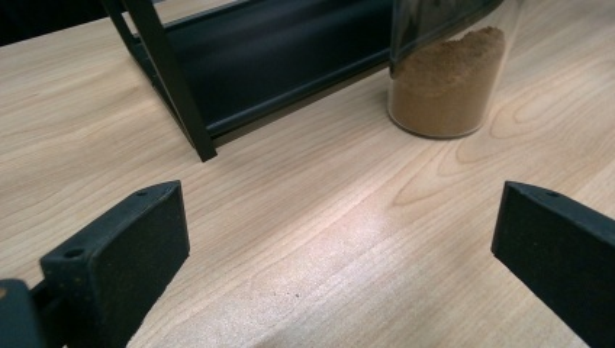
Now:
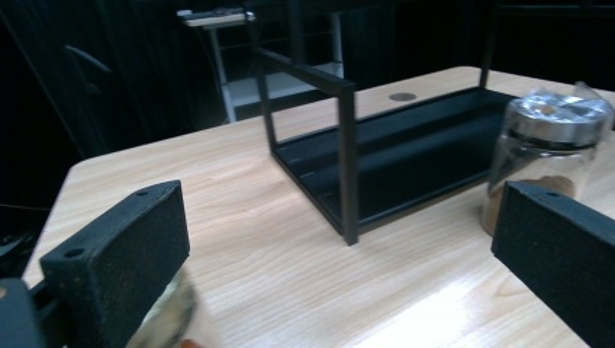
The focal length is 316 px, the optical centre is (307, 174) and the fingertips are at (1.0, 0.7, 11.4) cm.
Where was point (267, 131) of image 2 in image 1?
[116, 23]
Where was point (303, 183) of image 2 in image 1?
[158, 86]
